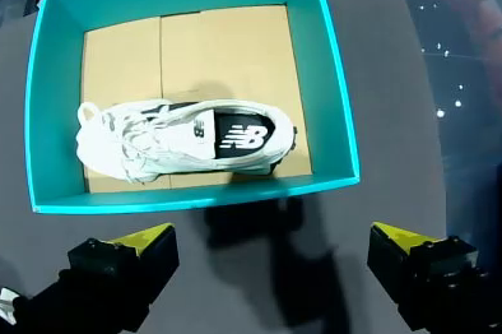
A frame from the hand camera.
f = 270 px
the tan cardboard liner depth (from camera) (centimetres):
40.3
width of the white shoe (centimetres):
7.9
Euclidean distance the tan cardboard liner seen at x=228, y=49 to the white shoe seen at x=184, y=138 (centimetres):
18.4
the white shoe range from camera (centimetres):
28.2
